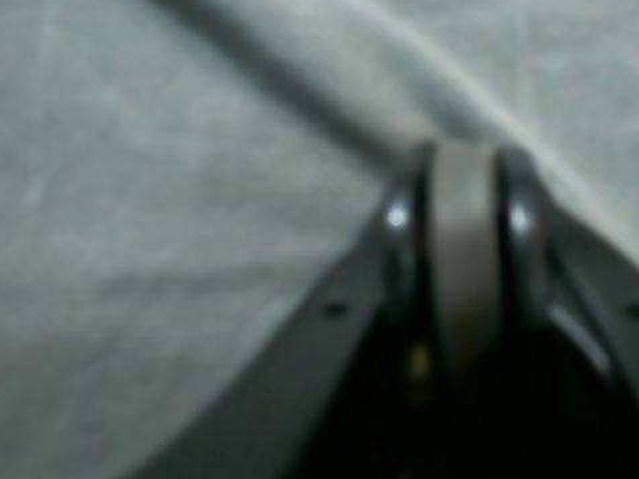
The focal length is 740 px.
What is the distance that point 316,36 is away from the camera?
0.14 metres

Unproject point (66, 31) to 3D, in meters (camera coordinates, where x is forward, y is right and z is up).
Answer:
(0.151, -0.045, 0.038)

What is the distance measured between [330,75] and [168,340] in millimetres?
55

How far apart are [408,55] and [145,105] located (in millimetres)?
49

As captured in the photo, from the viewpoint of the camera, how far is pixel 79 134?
144 millimetres

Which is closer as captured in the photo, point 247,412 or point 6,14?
point 247,412

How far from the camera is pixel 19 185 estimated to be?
141 mm

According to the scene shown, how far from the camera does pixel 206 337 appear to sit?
129 millimetres

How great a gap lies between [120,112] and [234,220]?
30mm

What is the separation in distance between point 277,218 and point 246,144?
0.02m

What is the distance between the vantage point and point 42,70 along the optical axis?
0.490 ft

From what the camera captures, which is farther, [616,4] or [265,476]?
[616,4]

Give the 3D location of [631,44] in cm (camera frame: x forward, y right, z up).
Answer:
(14.3, 6.4, 4.0)

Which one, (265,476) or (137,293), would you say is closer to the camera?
(265,476)

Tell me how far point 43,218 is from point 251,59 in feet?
0.15

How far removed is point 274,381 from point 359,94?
0.08 m

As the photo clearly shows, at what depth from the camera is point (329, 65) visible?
0.464ft

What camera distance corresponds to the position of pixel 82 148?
5.64 inches

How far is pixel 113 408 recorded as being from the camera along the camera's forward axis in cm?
12.7

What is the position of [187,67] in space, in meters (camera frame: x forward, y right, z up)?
(0.147, -0.023, 0.032)

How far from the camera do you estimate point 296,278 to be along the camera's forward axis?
13.1 centimetres
